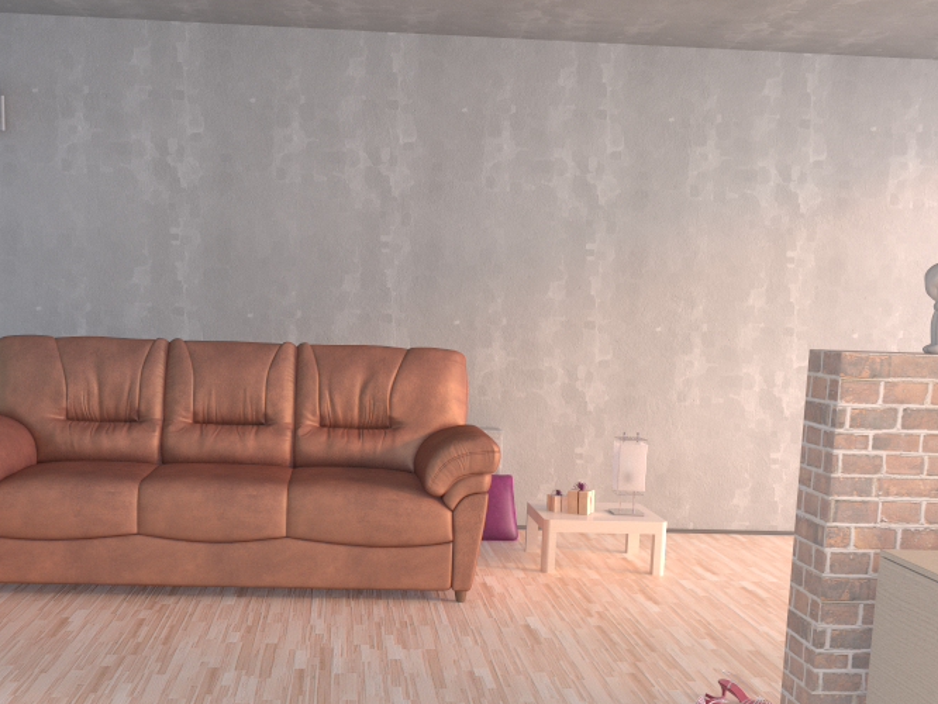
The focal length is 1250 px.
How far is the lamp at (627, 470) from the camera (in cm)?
568.6
